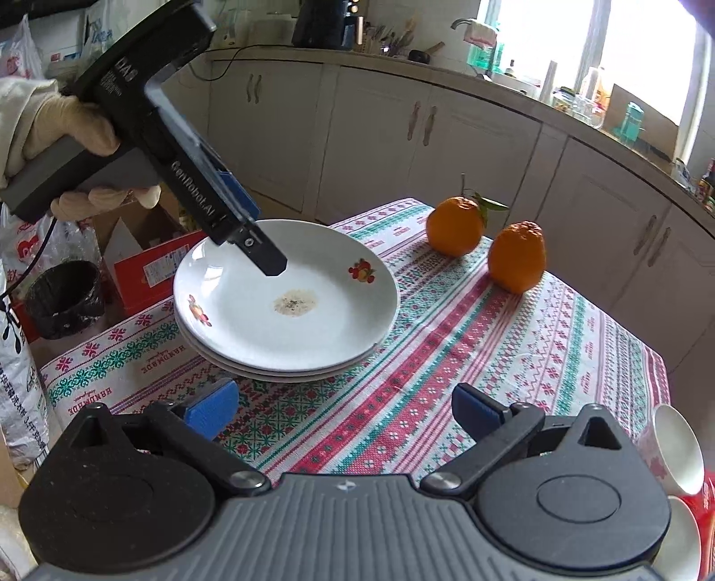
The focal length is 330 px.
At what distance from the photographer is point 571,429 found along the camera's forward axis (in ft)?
0.228

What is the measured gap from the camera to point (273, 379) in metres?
0.205

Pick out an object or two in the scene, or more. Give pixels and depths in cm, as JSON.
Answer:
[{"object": "black bin", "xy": [63, 300], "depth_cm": 70.9}]

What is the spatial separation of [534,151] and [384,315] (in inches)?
35.28

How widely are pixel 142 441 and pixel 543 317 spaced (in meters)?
0.439

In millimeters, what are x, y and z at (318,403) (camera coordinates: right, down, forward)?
(-21, 70, 237)

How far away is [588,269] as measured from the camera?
85.7cm

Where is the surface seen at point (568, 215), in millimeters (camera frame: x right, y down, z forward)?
(682, -282, 831)

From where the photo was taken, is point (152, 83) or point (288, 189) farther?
point (288, 189)

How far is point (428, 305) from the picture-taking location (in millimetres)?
352

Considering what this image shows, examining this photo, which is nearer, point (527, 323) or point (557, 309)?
point (527, 323)

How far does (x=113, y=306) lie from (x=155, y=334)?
71.5 centimetres

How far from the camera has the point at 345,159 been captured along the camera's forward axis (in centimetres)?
121.8

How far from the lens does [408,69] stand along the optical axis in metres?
0.878

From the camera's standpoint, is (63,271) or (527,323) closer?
(527,323)

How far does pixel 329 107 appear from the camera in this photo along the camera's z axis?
1132 millimetres

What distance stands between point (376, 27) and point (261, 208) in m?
1.134

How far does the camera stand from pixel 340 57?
97.9 cm
